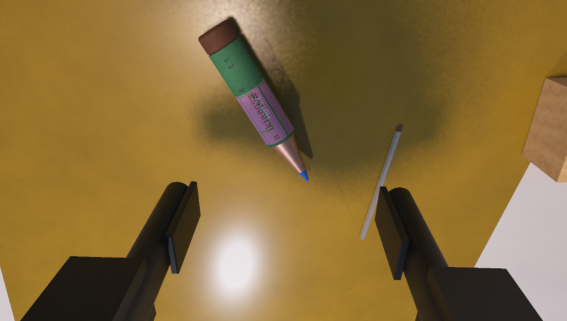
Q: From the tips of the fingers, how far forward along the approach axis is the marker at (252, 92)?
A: 4.9 cm
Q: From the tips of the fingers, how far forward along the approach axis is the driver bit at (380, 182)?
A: 6.3 cm
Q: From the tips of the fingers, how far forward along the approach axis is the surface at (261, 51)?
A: 6.5 cm
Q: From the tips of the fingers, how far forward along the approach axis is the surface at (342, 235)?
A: 6.6 cm
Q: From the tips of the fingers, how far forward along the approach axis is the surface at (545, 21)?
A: 6.8 cm
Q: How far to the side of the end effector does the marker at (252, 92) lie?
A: left by 1.7 cm
